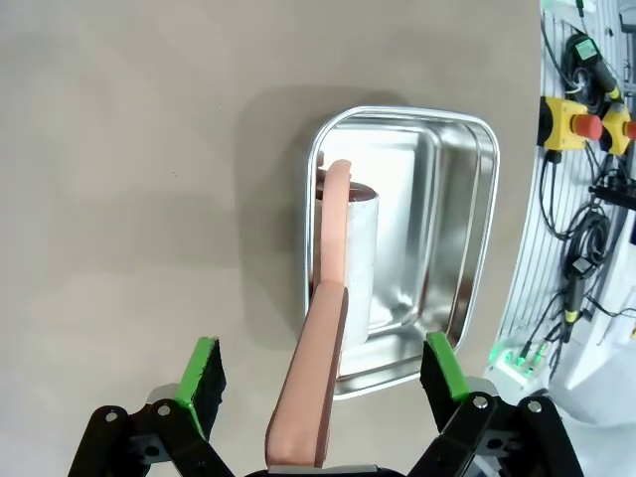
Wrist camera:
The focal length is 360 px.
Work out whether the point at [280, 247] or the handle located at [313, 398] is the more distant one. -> The point at [280, 247].
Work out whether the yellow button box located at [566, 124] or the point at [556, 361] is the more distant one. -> The point at [556, 361].
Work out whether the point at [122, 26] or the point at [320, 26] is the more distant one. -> The point at [320, 26].
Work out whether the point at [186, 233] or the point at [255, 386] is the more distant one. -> The point at [255, 386].
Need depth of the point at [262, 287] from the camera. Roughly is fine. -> 25 cm.
